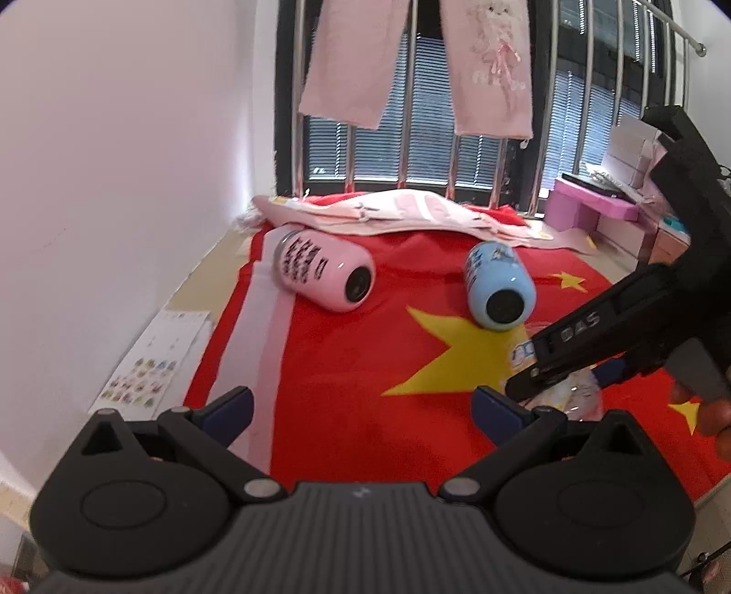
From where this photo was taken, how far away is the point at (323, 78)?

62 centimeters

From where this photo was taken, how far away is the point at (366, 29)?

55 centimeters

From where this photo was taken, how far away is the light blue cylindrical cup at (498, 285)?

36 centimeters

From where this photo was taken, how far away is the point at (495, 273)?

36 centimeters

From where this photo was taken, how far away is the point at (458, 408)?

29 centimeters

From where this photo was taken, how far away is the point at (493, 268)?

37 centimeters

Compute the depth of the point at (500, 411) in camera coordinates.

11 centimeters

